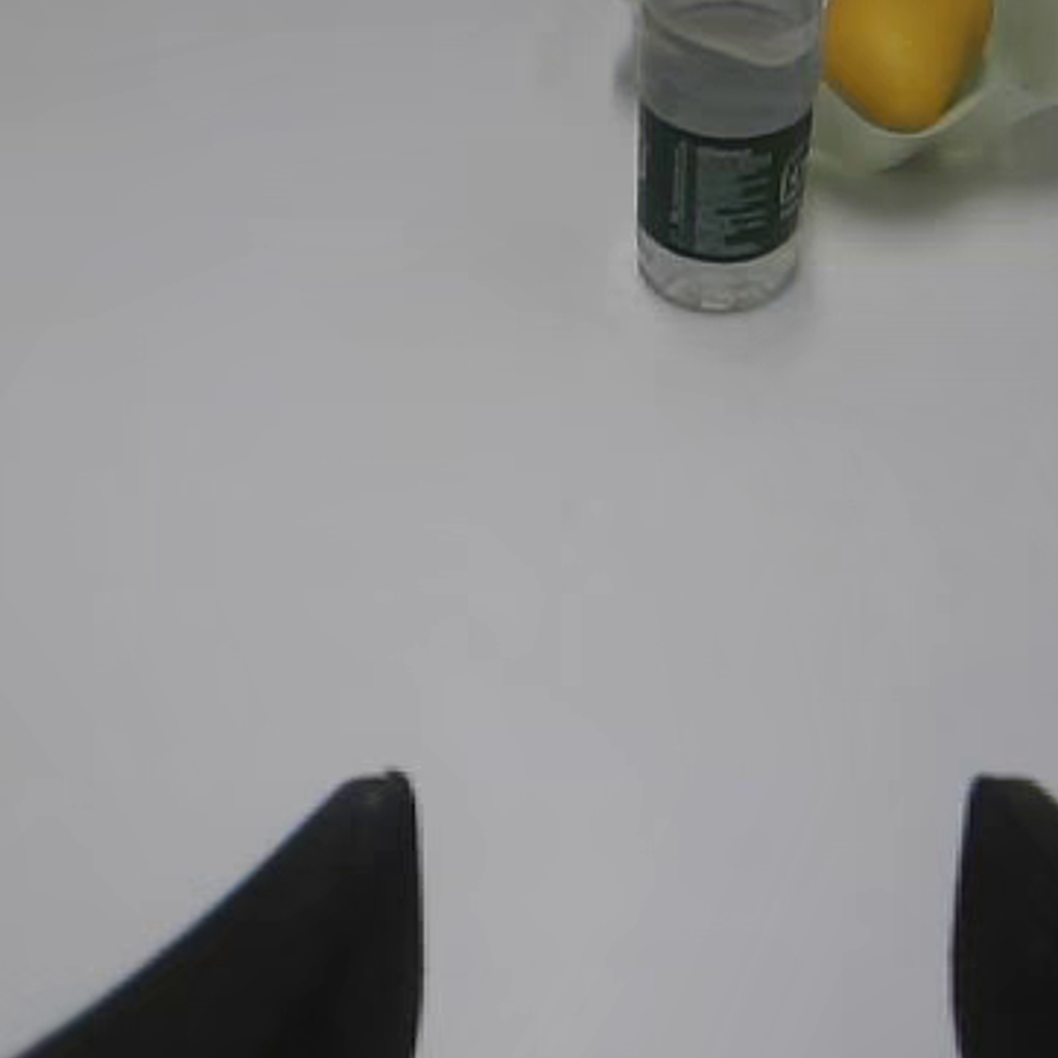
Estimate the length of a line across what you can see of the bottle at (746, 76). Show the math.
True size ≈ 5.5 cm
Endpoints: (640, 75), (815, 78)
Size in the image = √((815 - 640)² + (78 - 75)²) = 175 px
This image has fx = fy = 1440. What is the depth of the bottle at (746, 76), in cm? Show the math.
Depth = focal length × true size / size in the image = 1440 × 5.5 / 175 = 45.3 cm
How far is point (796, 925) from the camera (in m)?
0.36
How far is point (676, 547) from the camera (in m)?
0.44
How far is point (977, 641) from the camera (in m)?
0.42
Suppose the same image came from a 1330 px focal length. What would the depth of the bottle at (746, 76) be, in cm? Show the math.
Depth = focal length × true size / size in the image = 1330 × 5.5 / 175 = 41.8 cm
